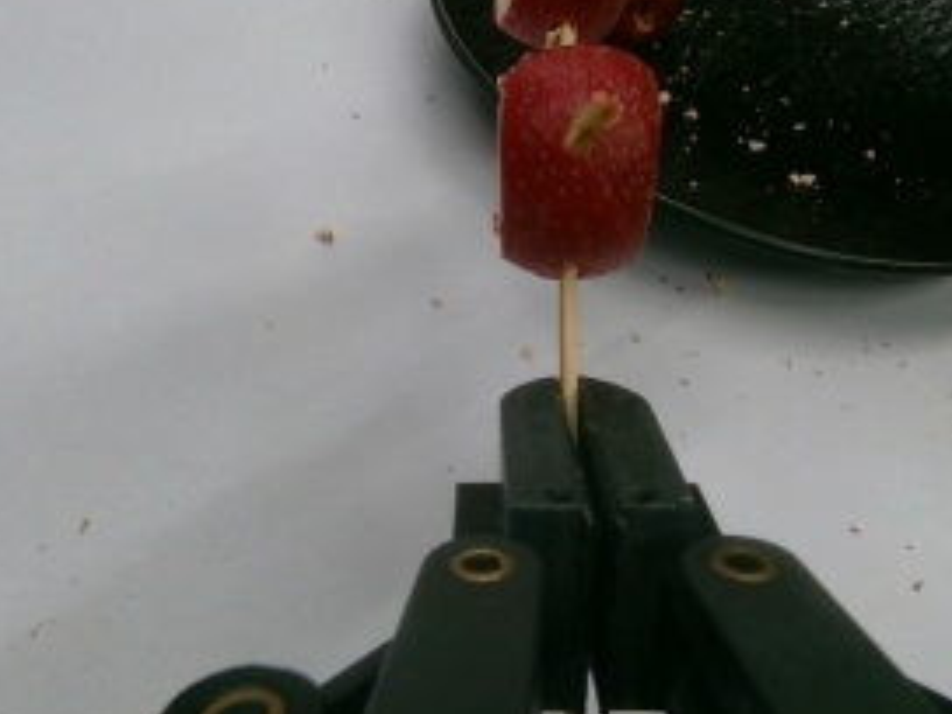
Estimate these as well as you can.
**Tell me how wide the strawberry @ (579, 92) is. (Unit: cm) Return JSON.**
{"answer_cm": 1.7}

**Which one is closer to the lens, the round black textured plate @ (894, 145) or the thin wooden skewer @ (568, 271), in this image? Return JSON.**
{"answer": "thin wooden skewer"}

